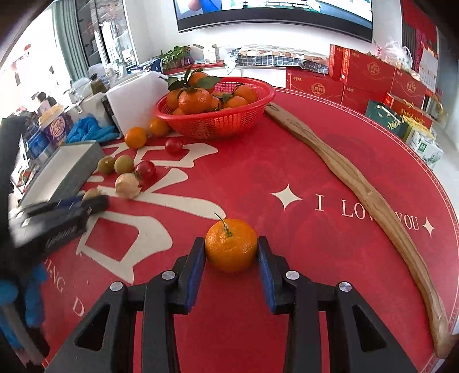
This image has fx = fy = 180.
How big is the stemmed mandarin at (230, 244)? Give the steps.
True size ≈ 3.4 cm
Edges: (228, 272), (233, 218)
Size in the image = sqrt((233 - 228)^2 + (272 - 218)^2) = 54 px
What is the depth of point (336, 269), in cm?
10.7
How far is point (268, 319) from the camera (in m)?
0.094
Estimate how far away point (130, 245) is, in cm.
13.7
